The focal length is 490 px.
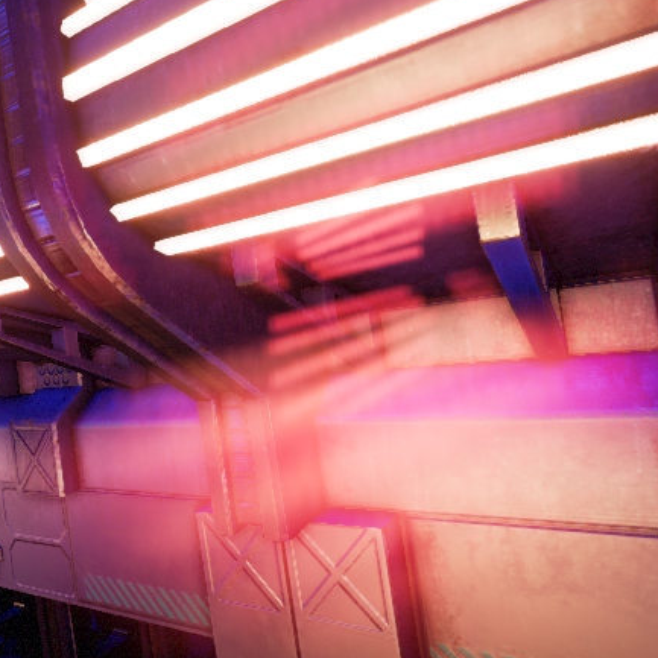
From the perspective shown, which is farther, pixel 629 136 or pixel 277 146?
pixel 277 146

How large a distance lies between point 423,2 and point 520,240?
0.49 m

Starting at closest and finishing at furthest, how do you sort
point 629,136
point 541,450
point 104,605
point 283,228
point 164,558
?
point 629,136 < point 283,228 < point 541,450 < point 164,558 < point 104,605

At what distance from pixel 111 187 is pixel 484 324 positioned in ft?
4.15

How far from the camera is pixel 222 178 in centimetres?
106

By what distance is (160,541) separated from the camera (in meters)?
2.51

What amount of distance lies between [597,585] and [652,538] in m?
0.23

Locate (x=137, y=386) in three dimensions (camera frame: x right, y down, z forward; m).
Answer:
(-0.97, 0.28, 2.58)

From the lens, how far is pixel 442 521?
1.76m

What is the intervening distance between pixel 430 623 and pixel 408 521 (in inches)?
14.4

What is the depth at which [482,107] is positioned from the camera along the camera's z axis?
779 millimetres

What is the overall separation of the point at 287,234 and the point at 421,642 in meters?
1.57

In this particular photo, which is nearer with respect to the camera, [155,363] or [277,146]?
[277,146]

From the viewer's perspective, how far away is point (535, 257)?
1243 millimetres

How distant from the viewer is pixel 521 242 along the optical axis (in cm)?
98

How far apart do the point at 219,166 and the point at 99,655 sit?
138 inches

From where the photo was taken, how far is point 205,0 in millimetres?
940

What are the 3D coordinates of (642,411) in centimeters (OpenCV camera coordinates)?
(91, 23, 140)

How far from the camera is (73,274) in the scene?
53.3 inches

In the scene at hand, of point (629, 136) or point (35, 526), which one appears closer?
point (629, 136)

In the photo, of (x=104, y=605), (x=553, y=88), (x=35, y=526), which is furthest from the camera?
(x=35, y=526)

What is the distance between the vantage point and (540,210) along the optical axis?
1.09m

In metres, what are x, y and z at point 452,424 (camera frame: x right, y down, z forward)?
(0.42, 0.32, 1.68)
